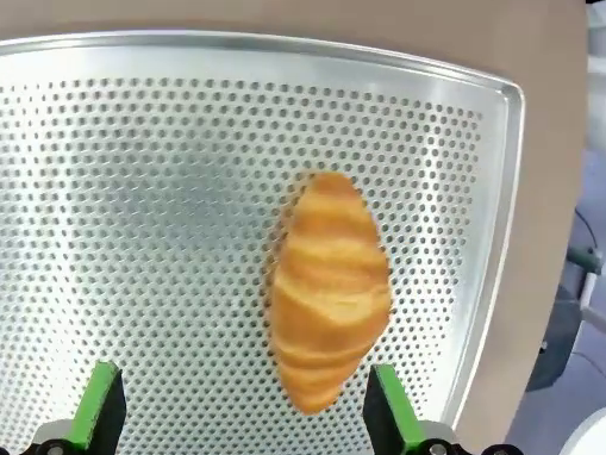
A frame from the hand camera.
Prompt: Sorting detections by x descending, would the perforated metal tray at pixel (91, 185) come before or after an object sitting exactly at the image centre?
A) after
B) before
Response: A

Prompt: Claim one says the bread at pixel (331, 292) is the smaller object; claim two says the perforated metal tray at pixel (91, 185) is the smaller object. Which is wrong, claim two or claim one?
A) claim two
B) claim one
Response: A

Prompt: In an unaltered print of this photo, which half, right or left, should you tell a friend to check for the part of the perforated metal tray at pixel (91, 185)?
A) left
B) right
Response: A

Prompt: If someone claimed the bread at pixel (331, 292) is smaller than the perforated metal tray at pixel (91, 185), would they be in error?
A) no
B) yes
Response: A

